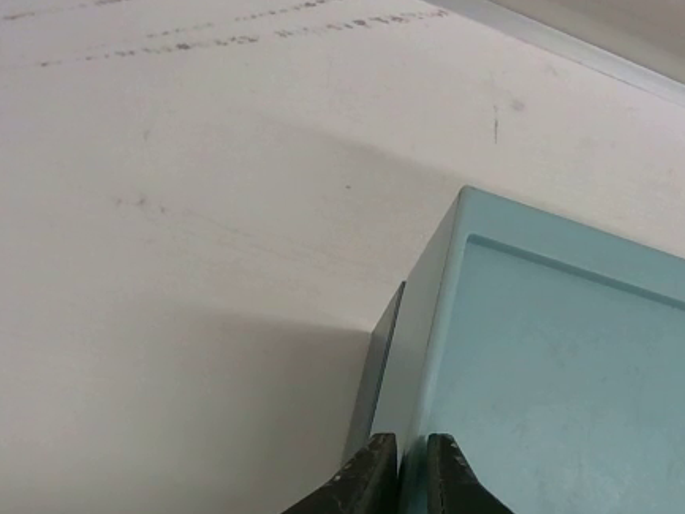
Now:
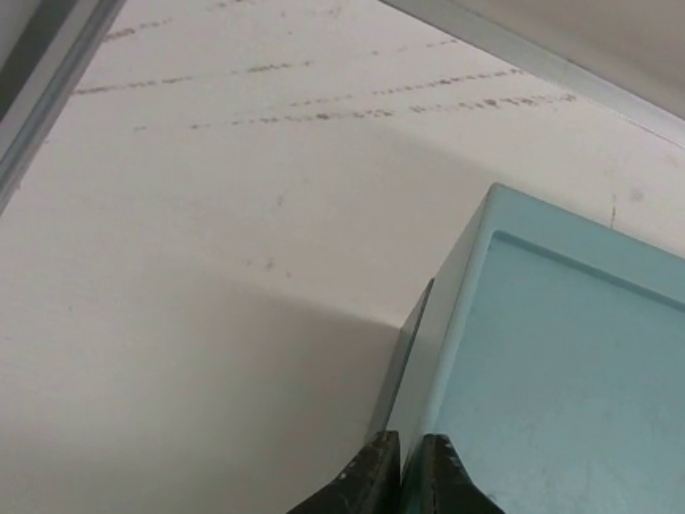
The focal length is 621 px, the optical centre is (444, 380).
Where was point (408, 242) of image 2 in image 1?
[287, 168]
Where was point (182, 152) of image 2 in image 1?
[34, 92]
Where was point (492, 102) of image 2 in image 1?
[361, 21]
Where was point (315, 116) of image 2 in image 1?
[175, 46]
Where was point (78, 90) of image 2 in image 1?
out of view
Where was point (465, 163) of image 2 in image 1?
[339, 85]
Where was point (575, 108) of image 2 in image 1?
[447, 23]
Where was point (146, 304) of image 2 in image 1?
[12, 251]
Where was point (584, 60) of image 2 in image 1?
out of view
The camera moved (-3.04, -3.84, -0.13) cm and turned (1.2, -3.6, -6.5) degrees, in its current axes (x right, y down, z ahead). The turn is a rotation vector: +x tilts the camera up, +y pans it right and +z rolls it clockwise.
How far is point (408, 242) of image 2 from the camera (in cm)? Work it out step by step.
Same point in image 1: (287, 168)
Lens distortion: small
Corrected for the turn = (287, 168) rotated by (-1.2, 3.6, 6.5) degrees = (352, 171)
Parallax in y = 171 - 242 = -71 px
Pixels from centre = 171 - 380 = -209 px
Depth = (focal length * move down - pixels from centre * move ahead) / parallax = (621 * (-3.84) - (-209) * (-0.13)) / (-71) = (-2384.64 - 27.17) / (-71) = -2411.81 / (-71) = 34.0 cm
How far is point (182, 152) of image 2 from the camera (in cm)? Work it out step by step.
Same point in image 1: (34, 92)
Lens distortion: small
Corrected for the turn = (34, 92) rotated by (-1.2, 3.6, 6.5) degrees = (124, 78)
Parallax in y = 78 - 152 = -74 px
Pixels from centre = 78 - 380 = -302 px
Depth = (focal length * move down - pixels from centre * move ahead) / parallax = (621 * (-3.84) - (-302) * (-0.13)) / (-74) = (-2384.64 - 39.26) / (-74) = -2423.9 / (-74) = 32.8 cm
